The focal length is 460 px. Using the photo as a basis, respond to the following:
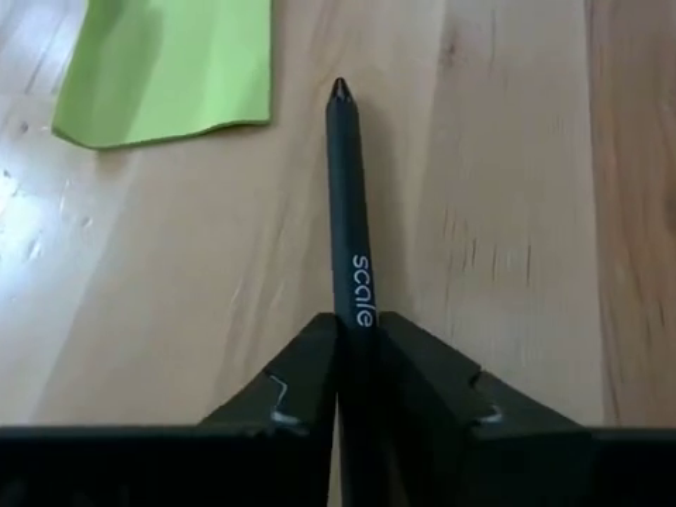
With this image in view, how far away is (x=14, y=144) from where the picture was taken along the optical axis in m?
0.148

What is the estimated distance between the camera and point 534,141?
0.121m

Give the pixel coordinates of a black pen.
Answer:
(345, 211)

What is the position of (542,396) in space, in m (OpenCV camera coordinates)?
(0.043, 0.030, 0.096)

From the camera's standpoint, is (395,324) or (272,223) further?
(272,223)

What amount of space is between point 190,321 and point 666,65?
0.143 m

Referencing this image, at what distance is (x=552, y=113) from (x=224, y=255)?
3.76 inches

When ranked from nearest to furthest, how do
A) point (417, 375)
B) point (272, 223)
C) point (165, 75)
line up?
point (417, 375), point (272, 223), point (165, 75)

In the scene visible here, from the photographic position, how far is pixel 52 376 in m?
0.113

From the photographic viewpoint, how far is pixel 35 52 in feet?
0.545

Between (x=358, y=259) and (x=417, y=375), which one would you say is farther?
(x=358, y=259)

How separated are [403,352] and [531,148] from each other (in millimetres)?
70

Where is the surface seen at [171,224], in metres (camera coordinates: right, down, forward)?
(-0.047, -0.008, 0.126)

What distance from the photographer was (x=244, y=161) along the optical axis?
132 millimetres

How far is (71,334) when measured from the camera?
0.117m

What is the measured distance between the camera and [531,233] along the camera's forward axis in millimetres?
111

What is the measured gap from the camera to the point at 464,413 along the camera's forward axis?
0.205 feet

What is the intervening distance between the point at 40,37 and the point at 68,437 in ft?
0.624
